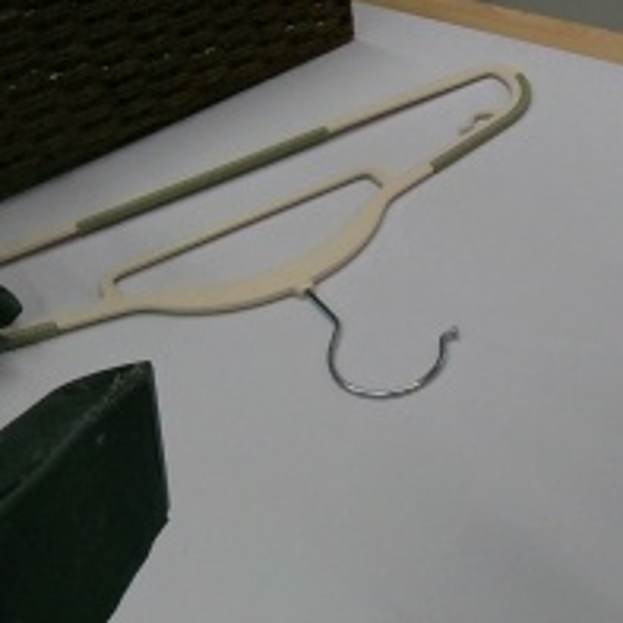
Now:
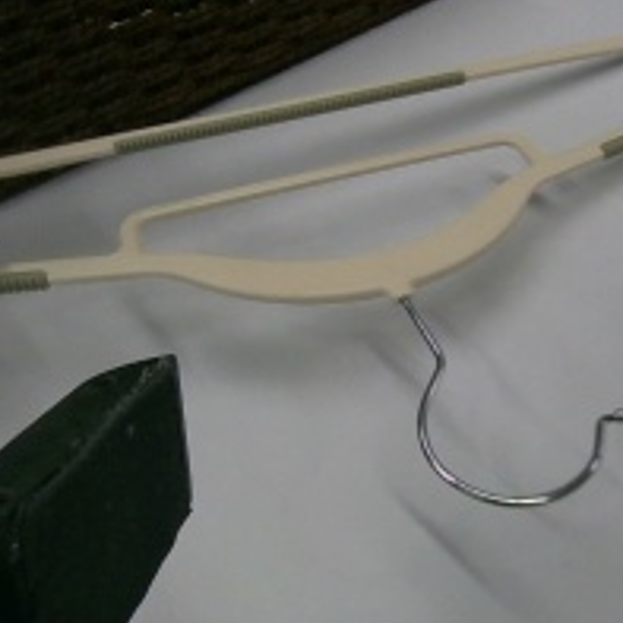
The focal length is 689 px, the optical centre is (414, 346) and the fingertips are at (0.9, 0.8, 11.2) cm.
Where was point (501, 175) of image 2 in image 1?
[364, 197]
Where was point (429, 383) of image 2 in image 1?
[332, 340]
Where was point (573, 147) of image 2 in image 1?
[412, 166]
